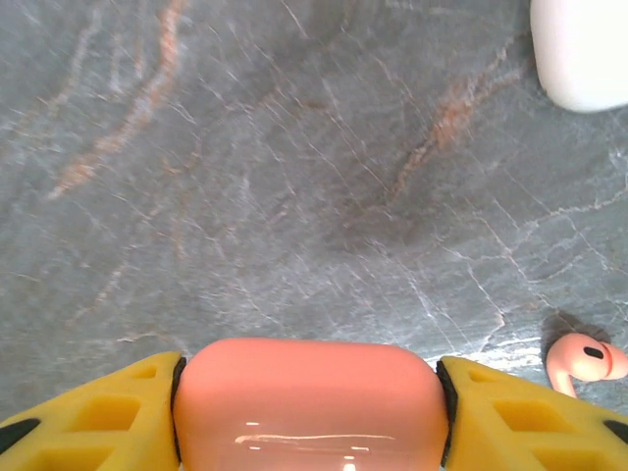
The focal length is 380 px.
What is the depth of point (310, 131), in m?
0.14
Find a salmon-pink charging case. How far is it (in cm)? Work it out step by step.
Pixel: (262, 404)
Edges: (175, 404), (444, 404)
Size in pixels = 444 - 175 = 269 px
True size ≈ 5.3 cm
Depth = focal length · true size / size in pixels = 380 · 5.3 / 269 = 7.5 cm
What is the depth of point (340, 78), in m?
0.14
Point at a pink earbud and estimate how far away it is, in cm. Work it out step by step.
Pixel: (585, 358)
Edges: (573, 333), (593, 380)
Size in pixels = √((593 - 573)² + (380 - 333)²) = 51 px
True size ≈ 1.6 cm
Depth = focal length · true size / size in pixels = 380 · 1.6 / 51 = 11.9 cm
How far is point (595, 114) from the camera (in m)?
0.12
